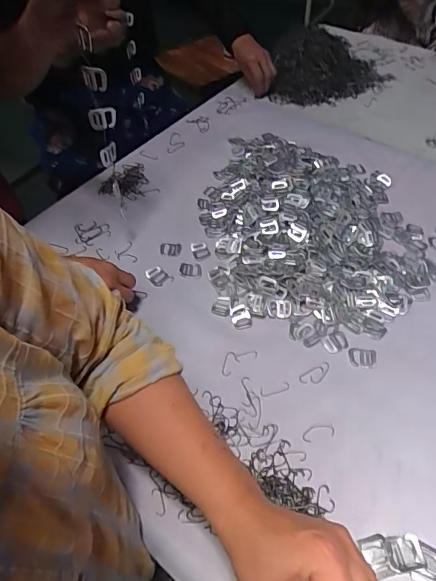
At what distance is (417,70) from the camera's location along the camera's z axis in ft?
3.377

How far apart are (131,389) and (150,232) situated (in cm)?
37.9

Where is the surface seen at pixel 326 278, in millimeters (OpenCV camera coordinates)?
(151, -17, 598)

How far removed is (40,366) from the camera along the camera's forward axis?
28.8cm

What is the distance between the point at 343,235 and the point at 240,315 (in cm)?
20.8

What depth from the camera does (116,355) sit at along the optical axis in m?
0.362

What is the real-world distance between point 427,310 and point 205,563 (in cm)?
41.8

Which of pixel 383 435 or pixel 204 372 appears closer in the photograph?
pixel 383 435

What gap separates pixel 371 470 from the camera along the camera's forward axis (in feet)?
1.498

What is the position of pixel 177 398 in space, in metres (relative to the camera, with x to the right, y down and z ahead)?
(-0.034, 0.091, 0.362)

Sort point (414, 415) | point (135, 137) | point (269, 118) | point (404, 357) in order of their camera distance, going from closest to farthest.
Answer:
point (414, 415) → point (404, 357) → point (269, 118) → point (135, 137)

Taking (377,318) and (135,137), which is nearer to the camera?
(377,318)

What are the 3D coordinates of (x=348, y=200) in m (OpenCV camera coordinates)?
(0.213, -0.146, 0.699)

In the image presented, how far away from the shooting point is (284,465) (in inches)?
18.43

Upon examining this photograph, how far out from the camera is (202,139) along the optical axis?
2.819ft

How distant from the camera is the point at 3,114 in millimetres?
934

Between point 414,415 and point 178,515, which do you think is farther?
point 414,415

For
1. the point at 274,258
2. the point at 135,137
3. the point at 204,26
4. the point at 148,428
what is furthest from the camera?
the point at 204,26

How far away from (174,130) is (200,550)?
0.738m

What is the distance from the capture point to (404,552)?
0.411 metres

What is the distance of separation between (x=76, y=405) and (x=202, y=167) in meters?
0.593

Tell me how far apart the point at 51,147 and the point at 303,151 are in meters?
0.568

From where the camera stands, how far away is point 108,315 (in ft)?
1.181
